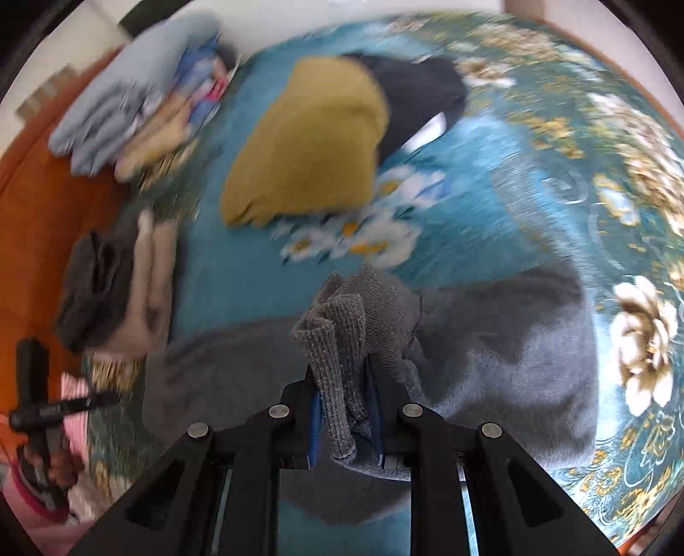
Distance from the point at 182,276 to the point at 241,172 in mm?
204 millimetres
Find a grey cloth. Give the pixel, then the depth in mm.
505,355, 169 millimetres
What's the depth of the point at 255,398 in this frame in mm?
253 millimetres
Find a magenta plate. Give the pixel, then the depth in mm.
not in this picture
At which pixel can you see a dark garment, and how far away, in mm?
419,94, 287 millimetres
